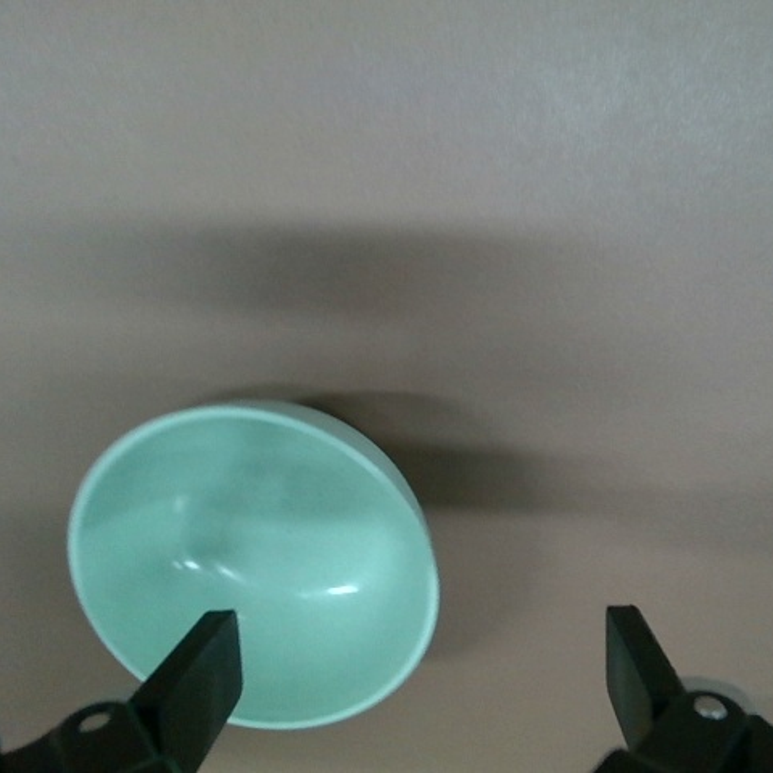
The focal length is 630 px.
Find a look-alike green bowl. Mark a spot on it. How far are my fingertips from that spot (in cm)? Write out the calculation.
Where the fingertips would meet: pixel (425, 616), depth ≈ 16.4 cm
Look-alike green bowl: pixel (263, 511), depth ≈ 27.4 cm
Ahead = object depth - fingertip depth = 27.4 - 16.4 = 11.0 cm
Right of the fingertips ≈ -7.9 cm
Down from the fingertips ≈ -0.6 cm
Straight-line distance = sqrt(ahead^2 + right^2 + down^2) = sqrt(11.0^2 + (-7.9)^2 + (-0.6)^2) = 13.6 cm
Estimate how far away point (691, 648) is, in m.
0.287
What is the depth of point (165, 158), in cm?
23.3
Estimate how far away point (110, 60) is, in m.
0.224
